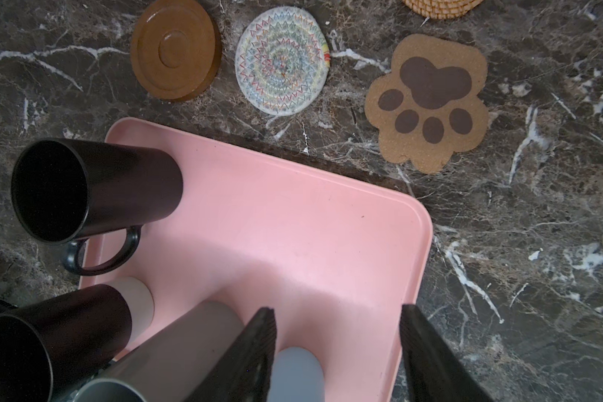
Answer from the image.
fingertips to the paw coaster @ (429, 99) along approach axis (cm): 18.8
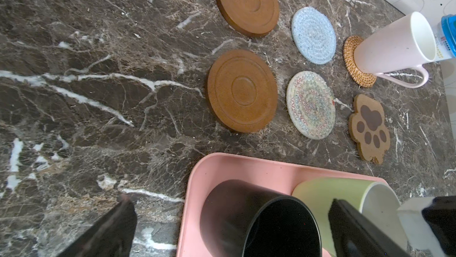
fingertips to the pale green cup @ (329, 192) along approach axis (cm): 10.0
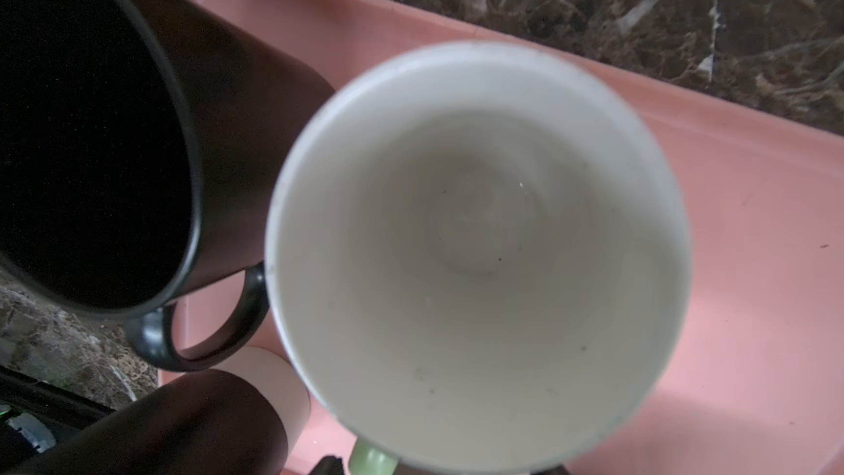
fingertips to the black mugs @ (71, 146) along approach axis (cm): 5.0
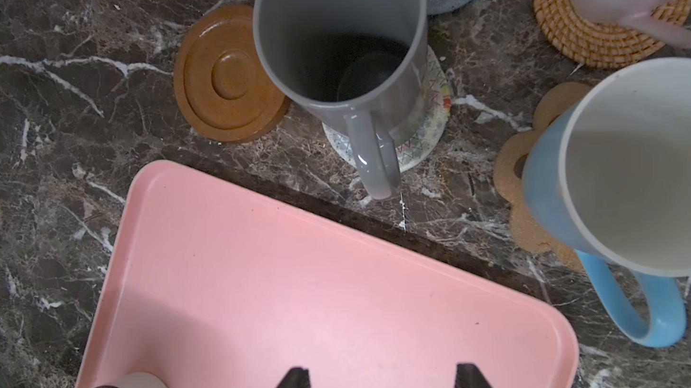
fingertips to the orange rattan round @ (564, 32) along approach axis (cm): 20.2
